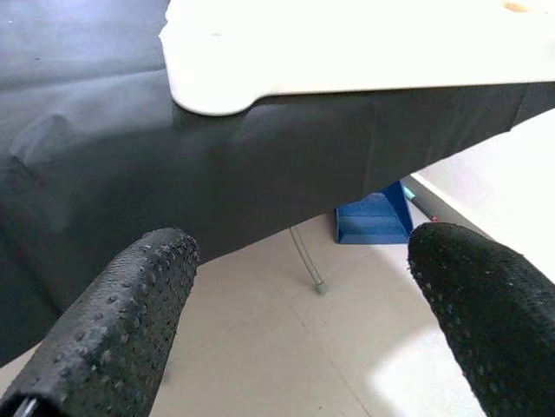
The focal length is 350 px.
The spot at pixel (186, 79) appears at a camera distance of 229 mm.
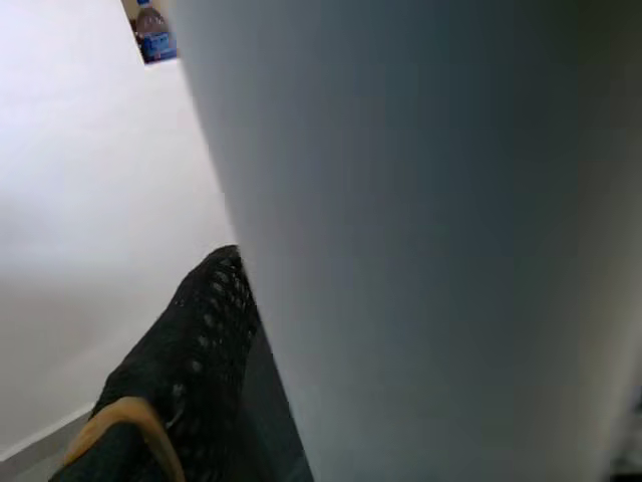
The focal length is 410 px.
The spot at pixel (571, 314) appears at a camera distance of 56 mm.
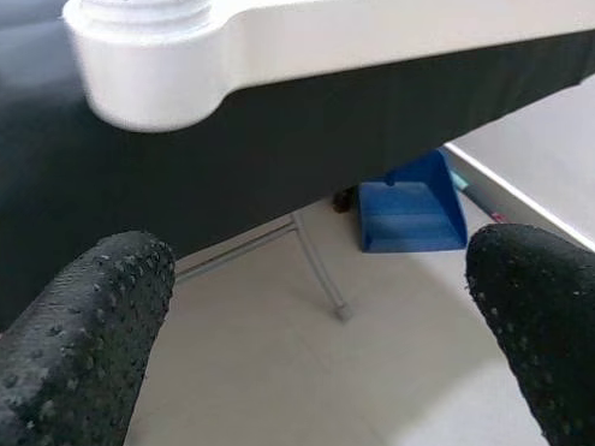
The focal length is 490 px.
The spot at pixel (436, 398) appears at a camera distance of 898 mm.
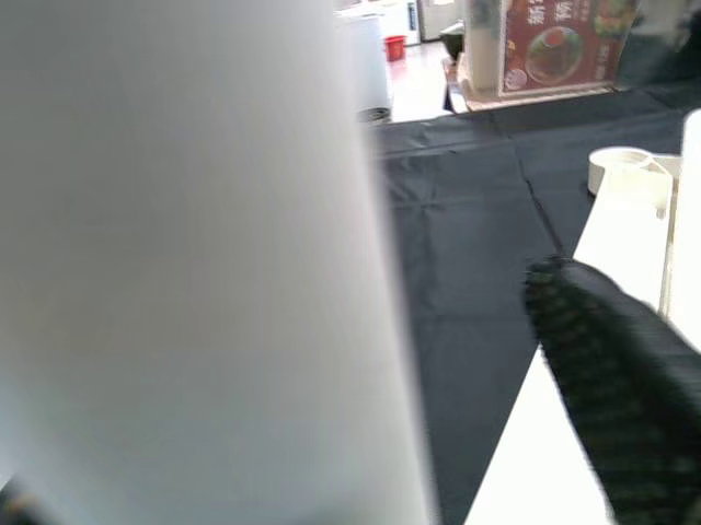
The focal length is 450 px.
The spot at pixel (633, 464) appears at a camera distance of 64 mm.
